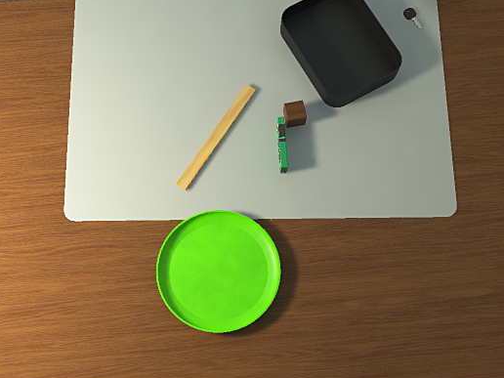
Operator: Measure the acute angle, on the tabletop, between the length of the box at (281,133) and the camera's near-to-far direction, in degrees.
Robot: 7
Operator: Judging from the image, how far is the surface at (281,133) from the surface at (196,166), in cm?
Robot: 14.0
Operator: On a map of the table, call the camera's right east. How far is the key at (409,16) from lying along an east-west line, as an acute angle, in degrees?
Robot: 60
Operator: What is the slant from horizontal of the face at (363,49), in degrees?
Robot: 0
